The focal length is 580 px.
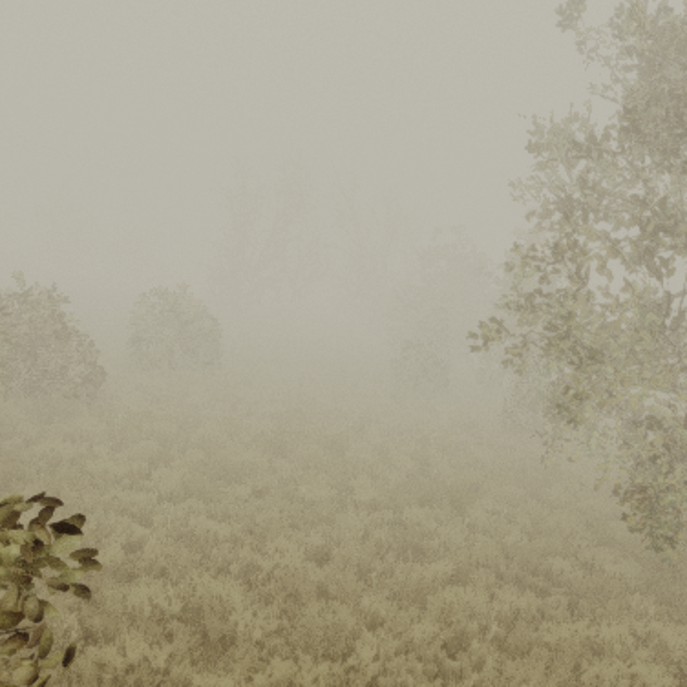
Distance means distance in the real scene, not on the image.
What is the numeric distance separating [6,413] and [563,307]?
34.9 ft

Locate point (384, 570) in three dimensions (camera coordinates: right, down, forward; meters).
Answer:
(0.60, 3.18, 8.00)

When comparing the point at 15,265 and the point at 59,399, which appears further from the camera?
the point at 15,265

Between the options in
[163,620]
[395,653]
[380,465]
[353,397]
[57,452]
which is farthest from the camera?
[353,397]

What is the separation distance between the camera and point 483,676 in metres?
5.73

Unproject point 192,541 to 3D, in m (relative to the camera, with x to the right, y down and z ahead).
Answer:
(-1.94, 2.65, 7.93)

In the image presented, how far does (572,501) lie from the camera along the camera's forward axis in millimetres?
11436

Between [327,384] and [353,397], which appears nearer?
[353,397]

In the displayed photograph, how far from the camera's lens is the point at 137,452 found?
35.2 feet

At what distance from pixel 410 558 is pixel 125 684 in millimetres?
4210

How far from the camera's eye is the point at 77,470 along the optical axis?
9.09 meters

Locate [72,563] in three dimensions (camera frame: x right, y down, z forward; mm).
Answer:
(-2934, 2444, 6740)

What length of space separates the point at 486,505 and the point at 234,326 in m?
25.0

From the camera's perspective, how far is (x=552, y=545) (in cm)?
855

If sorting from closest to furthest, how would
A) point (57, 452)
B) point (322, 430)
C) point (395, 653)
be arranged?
point (395, 653)
point (57, 452)
point (322, 430)

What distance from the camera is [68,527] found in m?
3.18

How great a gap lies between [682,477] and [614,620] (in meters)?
1.93

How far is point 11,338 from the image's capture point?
12822 millimetres

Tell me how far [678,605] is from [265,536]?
5.82 metres

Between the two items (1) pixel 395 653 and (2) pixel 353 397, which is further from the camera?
(2) pixel 353 397

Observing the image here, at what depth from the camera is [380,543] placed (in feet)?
28.8

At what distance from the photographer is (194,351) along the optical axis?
65.6ft

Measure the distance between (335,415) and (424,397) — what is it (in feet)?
20.7
